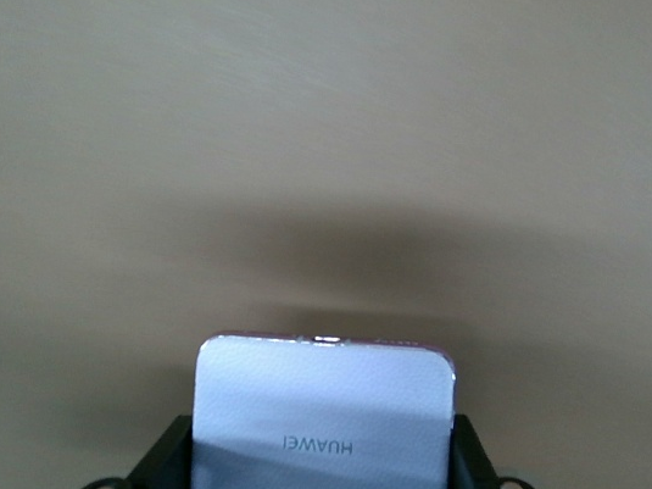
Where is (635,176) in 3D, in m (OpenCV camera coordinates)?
(0.134, -0.030, 0.196)

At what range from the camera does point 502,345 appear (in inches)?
8.41

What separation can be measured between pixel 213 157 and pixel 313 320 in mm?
83

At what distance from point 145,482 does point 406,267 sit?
0.13 m

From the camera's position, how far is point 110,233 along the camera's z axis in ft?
0.68

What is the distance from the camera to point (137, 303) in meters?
0.21

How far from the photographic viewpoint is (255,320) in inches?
8.47

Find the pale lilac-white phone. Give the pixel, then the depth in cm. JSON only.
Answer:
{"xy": [324, 437], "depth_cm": 12.9}

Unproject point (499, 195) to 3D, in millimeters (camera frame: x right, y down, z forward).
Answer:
(75, -21, 200)

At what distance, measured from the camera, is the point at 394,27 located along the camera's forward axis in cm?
18.8

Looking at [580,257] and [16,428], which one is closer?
[580,257]

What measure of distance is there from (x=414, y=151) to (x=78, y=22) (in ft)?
0.47

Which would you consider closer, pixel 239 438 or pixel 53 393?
pixel 239 438

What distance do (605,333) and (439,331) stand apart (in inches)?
3.08

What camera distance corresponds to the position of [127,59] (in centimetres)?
19.4

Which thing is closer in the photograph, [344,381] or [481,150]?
[344,381]

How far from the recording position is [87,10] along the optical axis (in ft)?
0.62

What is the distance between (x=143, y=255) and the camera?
0.21 metres
